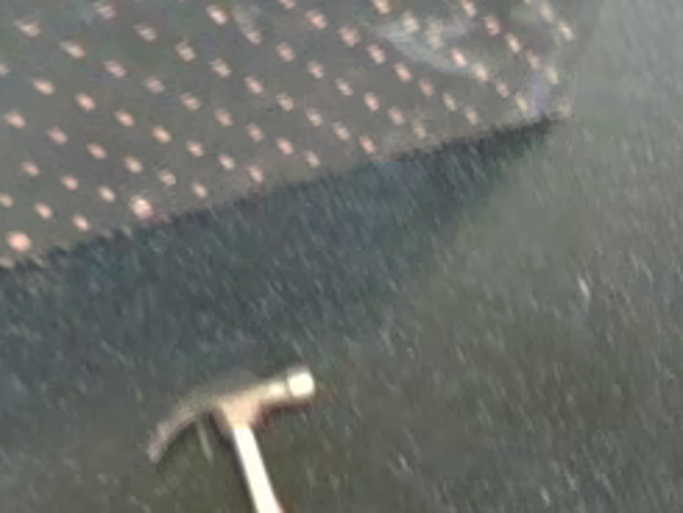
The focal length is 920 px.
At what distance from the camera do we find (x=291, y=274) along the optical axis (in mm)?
387

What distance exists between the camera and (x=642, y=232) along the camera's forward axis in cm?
41.9

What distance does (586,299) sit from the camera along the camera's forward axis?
0.40 meters

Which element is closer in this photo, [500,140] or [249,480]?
[249,480]

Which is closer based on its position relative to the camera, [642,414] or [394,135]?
[642,414]

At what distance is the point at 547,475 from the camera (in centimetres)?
36.0

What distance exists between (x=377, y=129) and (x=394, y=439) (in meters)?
0.13

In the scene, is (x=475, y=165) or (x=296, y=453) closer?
(x=296, y=453)

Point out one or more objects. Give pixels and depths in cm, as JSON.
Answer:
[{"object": "hammer", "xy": [271, 506], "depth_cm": 33.9}, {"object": "table", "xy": [631, 358], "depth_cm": 38.9}]

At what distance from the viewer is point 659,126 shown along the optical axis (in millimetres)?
450

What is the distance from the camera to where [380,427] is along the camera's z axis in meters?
0.36

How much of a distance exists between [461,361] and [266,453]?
0.291 feet

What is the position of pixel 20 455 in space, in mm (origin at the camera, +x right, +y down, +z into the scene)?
(-121, 75, 337)

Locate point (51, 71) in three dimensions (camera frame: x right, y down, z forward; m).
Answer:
(-0.100, -0.063, 0.303)

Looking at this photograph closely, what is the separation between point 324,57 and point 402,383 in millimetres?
133

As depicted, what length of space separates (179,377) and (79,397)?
40 millimetres

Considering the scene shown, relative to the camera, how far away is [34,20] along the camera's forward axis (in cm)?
28.6

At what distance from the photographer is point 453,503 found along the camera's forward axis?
1.149 feet
